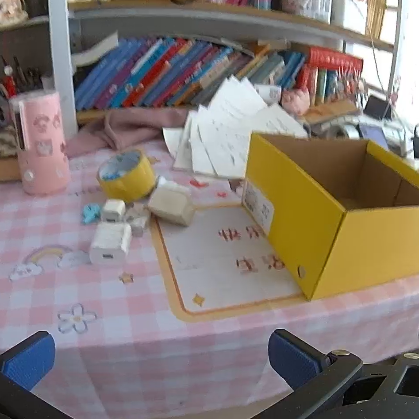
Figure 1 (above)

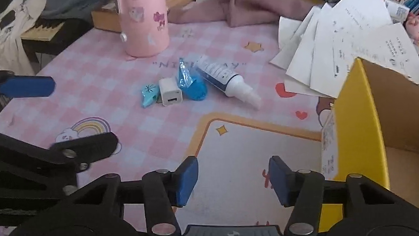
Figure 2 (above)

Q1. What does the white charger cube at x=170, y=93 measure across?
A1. 0.028 m

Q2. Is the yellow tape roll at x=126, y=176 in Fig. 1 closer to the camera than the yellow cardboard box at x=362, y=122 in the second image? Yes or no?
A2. No

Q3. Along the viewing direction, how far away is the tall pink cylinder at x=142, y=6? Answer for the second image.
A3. 0.324 m

